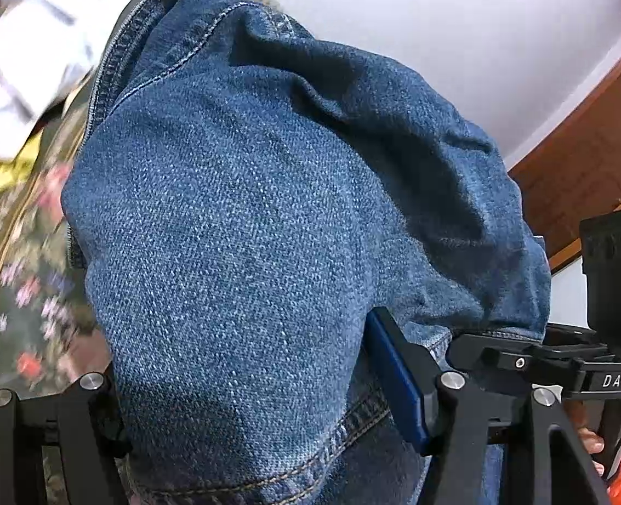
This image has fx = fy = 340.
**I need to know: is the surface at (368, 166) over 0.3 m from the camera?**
no

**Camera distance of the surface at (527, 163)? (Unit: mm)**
1980

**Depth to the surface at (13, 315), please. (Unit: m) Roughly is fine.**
0.19

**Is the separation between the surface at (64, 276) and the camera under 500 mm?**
yes

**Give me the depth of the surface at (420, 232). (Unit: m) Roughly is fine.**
0.14

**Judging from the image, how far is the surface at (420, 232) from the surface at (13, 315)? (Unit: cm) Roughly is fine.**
30

